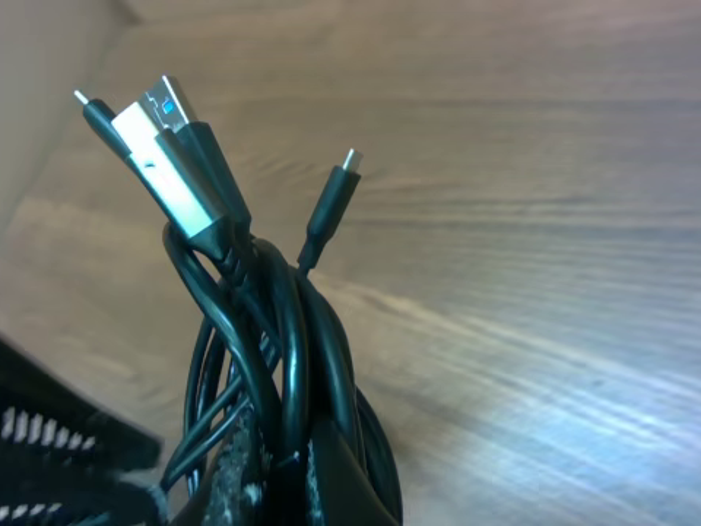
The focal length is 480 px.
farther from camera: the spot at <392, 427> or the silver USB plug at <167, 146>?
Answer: The spot at <392, 427>.
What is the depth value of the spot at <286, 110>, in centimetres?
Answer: 58.0 cm.
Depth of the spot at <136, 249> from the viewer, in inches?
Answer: 23.3 in.
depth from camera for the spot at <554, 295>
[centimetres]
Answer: 37.4 cm.
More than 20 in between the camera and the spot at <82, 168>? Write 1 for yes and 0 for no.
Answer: 1
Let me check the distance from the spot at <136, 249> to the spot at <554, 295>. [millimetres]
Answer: 486 mm.
